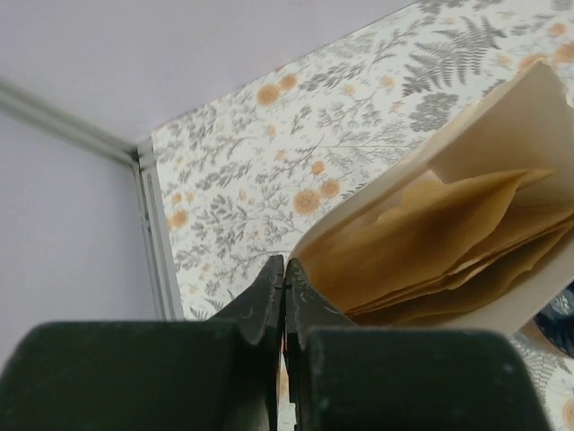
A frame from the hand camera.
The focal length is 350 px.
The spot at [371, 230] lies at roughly 14.3 centimetres from the camera.
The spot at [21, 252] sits 43.1 centimetres from the camera.
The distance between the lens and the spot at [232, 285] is 54.0 centimetres.
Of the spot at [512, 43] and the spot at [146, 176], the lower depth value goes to the spot at [512, 43].
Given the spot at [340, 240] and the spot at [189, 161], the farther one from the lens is the spot at [189, 161].
